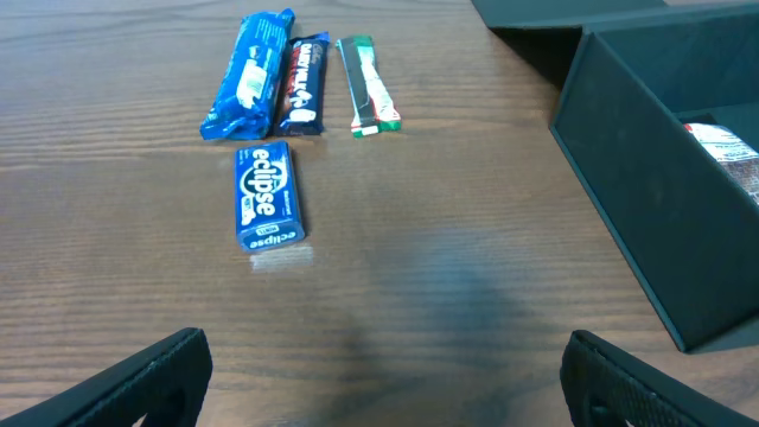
1. How far away from the fingertips is the blue Eclipse pack at (269, 224)? A rough figure will do.
16 cm
2. Please state the horizontal and vertical adjustment that aligns the gripper's axis with the gum packet at (375, 114). A rough figure will do.
left 1 cm; up 1 cm
3. Along the direction of approach, how far does the gum packet at (375, 114) lie ahead of the tips? A rough figure will do.
24 cm
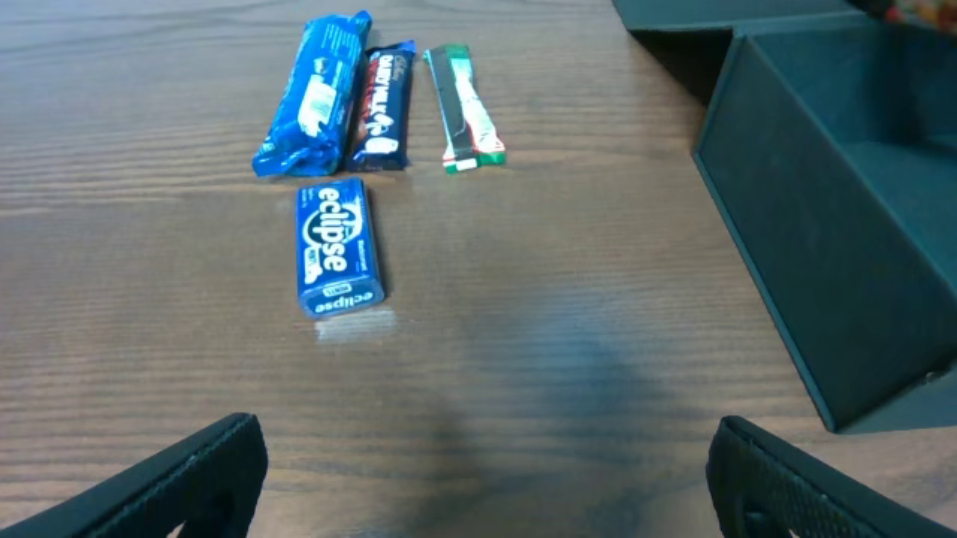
4. How far away from the fingertips is the blue Eclipse pack at (337, 268)? A rough figure will do.
16 cm
5. Along the direction of approach, how far does the gum packet at (476, 148) lie ahead of the tips? A rough figure will do.
23 cm
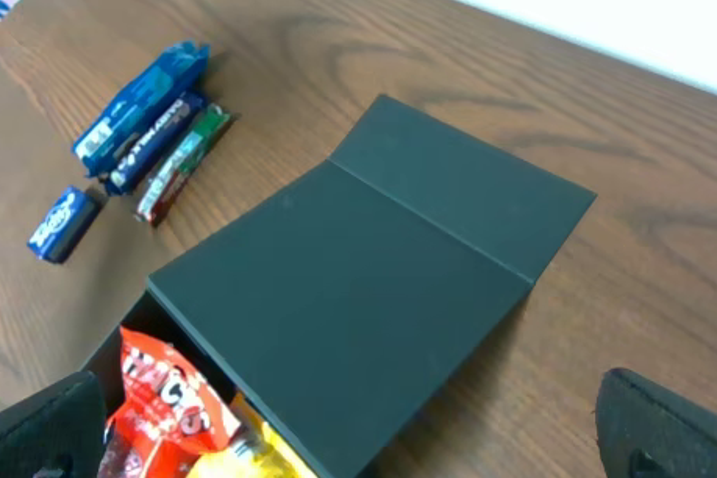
6. How far away from the fingertips is the dark lid at (339, 297)? A rough figure will do.
25 cm
7. Along the direction of approach, how far does the packet at (172, 424) lie ahead of the tips? A rough figure will do.
18 cm
